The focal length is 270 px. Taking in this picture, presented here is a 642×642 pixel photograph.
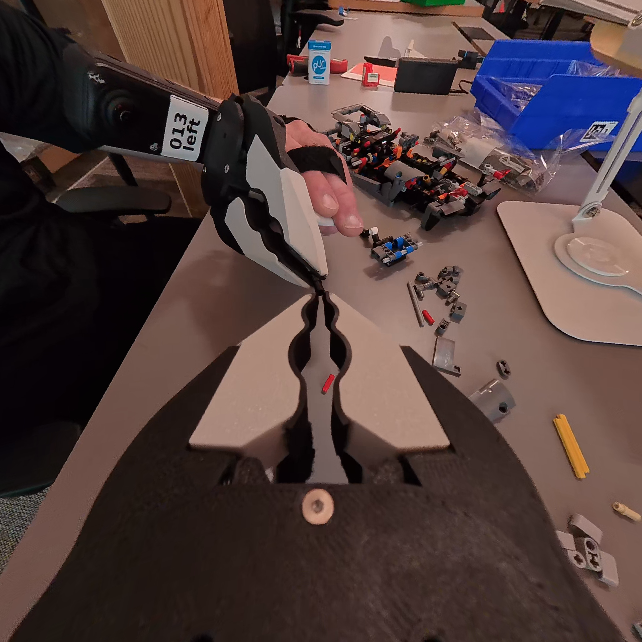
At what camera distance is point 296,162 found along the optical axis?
0.17 meters

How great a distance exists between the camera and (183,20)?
50.1cm

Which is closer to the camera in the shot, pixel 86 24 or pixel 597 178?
pixel 597 178

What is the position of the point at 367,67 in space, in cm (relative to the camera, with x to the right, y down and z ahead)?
(11.2, -60.3, 64.0)

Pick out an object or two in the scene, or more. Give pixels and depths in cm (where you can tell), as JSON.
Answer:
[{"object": "table", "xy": [215, 312], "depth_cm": 26.1}, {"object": "half-built model", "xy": [406, 167], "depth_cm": 33.6}, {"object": "red pin", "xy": [327, 384]}]

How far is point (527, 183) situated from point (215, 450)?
1.727 ft

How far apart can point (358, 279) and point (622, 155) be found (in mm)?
306

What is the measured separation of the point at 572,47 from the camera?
50.6 cm

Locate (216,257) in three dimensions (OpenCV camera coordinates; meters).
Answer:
(-0.119, -0.072, 0.305)

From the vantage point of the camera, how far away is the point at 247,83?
114.7 centimetres

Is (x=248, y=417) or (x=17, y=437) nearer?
(x=248, y=417)

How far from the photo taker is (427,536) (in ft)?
0.15

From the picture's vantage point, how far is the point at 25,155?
1384mm

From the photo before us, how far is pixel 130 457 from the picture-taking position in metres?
0.06

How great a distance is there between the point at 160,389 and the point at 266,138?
0.20m

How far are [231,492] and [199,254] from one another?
0.990ft

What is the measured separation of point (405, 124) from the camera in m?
0.53

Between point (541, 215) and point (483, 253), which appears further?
point (541, 215)
